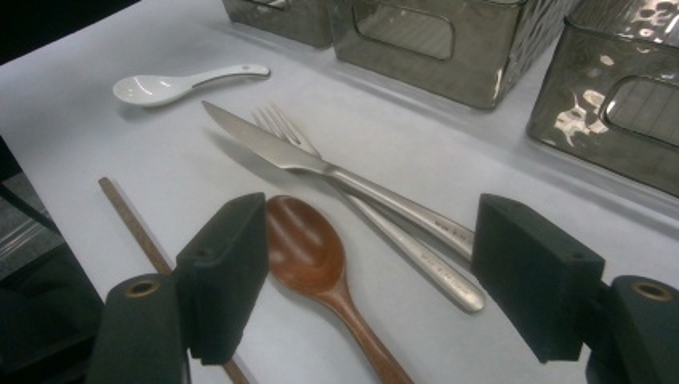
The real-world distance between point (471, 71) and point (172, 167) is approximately 22.4 cm.
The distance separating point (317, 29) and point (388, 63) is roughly 8.3 cm.
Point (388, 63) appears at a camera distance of 27.4 cm.
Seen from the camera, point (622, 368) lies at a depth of 5.7 cm.
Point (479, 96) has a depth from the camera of 24.0 cm.
